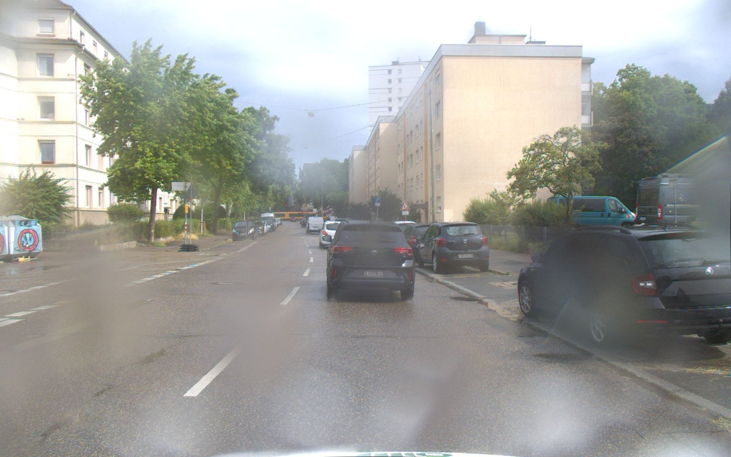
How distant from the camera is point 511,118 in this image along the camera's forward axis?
54.2 metres

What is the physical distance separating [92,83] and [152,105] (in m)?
4.00

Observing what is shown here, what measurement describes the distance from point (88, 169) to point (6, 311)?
4085cm

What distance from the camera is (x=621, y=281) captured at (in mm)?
7372

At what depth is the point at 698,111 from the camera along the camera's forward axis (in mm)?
56788

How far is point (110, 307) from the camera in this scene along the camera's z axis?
1076 cm

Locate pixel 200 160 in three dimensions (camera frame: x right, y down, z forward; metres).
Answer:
(-10.01, -3.59, 35.86)

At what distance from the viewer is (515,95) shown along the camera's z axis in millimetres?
54226

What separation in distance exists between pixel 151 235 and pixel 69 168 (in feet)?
47.1

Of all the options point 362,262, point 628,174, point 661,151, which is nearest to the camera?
point 362,262

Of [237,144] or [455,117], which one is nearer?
[237,144]

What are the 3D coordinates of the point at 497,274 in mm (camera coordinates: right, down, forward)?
(3604, 1343, 17549)

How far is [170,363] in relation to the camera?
6718 millimetres

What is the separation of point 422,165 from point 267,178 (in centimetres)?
1730

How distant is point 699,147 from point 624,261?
55.3 m

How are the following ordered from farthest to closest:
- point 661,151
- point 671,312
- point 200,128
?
point 661,151, point 200,128, point 671,312

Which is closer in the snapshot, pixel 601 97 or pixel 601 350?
pixel 601 350

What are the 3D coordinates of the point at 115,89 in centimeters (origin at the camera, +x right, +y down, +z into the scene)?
(-1319, -665, 3169)

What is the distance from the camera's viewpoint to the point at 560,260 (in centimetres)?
973

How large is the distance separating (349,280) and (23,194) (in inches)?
1042

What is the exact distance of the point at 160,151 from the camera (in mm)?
32446

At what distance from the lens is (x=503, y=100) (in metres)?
54.1

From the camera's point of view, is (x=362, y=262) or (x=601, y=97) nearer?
(x=362, y=262)
